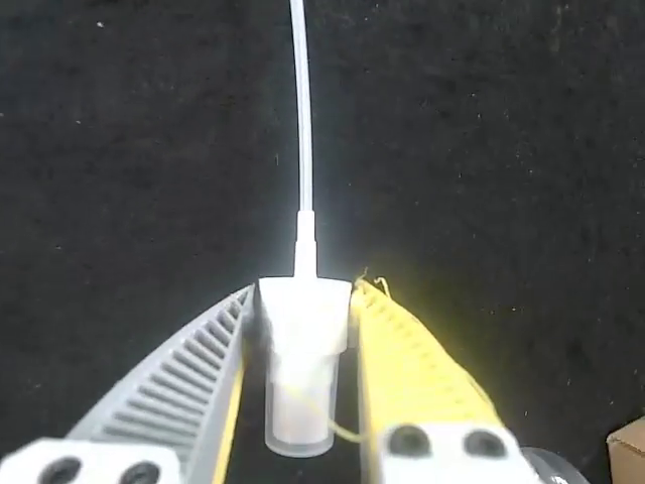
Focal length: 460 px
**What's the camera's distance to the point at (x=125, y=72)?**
14.0 centimetres.

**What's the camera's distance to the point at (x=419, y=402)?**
8.9 centimetres.

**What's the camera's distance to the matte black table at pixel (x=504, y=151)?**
18.2 centimetres.

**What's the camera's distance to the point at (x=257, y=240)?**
15.5 centimetres.

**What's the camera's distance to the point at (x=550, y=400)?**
19.6 centimetres.

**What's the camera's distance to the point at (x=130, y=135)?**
14.2 centimetres.

